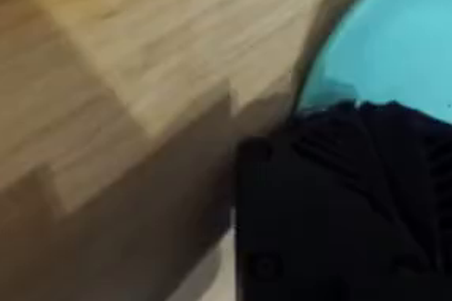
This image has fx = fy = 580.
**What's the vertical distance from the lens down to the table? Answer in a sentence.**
It's 7.2 centimeters up.

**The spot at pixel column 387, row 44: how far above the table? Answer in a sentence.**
It's 2.3 centimeters up.

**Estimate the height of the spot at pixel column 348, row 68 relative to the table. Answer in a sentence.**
It's 1.7 centimeters up.

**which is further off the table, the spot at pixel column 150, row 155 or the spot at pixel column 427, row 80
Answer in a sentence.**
It's the spot at pixel column 427, row 80.

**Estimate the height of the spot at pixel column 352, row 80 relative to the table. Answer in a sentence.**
It's 1.8 centimeters up.

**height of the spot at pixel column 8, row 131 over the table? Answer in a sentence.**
Its height is 0.0 centimeters.

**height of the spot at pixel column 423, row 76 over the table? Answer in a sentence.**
It's 3.1 centimeters up.

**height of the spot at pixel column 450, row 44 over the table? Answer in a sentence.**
Its height is 3.6 centimeters.

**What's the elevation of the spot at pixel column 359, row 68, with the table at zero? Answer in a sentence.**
It's 1.9 centimeters up.

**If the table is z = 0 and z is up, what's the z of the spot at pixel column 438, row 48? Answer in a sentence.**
It's 3.3 centimeters up.

